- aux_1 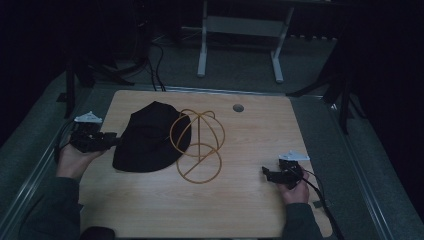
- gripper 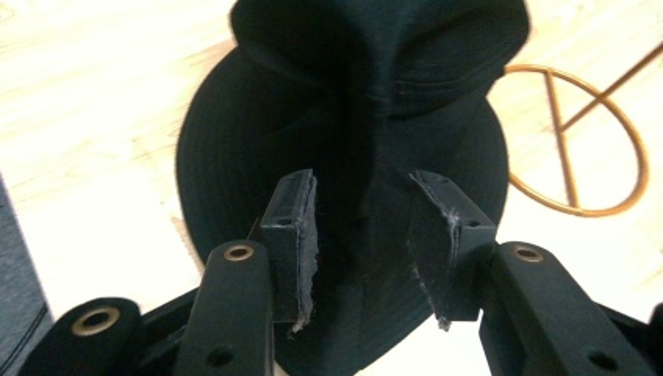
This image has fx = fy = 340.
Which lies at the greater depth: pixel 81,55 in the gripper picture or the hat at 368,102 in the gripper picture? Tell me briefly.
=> Probably pixel 81,55 in the gripper picture.
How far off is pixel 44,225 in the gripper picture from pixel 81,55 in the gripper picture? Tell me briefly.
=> roughly 14.7 cm
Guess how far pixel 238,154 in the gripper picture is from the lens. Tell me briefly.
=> Close to 23.5 cm.
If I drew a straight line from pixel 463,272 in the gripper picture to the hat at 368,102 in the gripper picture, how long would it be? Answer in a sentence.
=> My estimate is 6.0 cm.
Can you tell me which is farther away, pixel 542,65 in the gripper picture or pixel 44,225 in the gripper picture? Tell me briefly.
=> Probably pixel 542,65 in the gripper picture.
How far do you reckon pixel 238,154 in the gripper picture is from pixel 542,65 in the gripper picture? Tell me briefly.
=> ~31.0 cm
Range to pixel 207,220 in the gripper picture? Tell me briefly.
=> Roughly 21.9 cm from the viewpoint.
